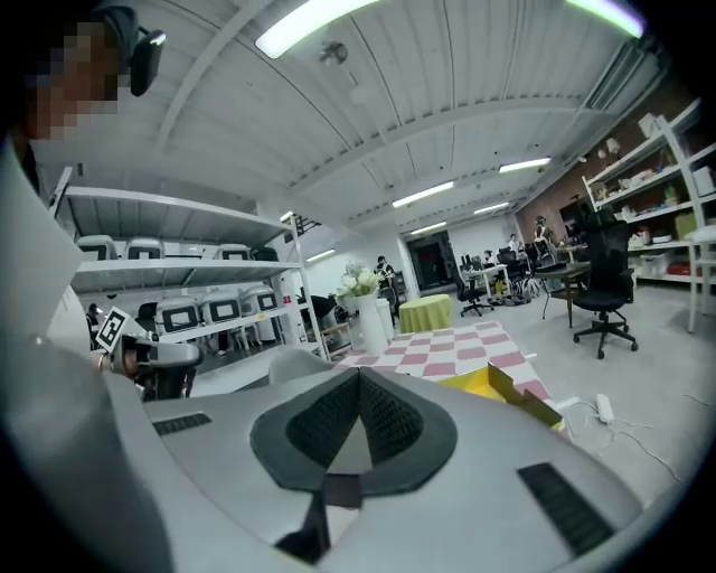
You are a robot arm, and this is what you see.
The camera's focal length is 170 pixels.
Looking through the camera, pixel (214,354) is about 327 cm away.
In camera coordinates, pixel (351,150) has a depth of 202 cm.
The actual distance between pixel (508,315) and pixel (276,350) is close to 354 cm.
Given pixel (435,224) and pixel (375,165), the farther one from the lens is pixel (435,224).
The estimated depth of pixel (276,350) from the camera is 163 cm.
Ranking pixel (508,315) and pixel (255,249) by depth, the farther comes out as pixel (508,315).
